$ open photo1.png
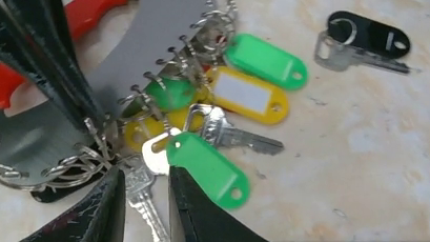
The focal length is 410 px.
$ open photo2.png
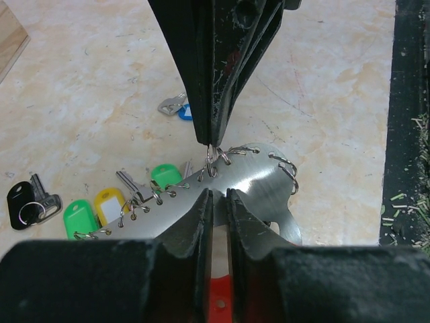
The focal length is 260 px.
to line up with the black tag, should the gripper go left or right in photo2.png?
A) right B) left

B) left

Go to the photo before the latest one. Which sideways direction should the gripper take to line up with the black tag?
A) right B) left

A) right

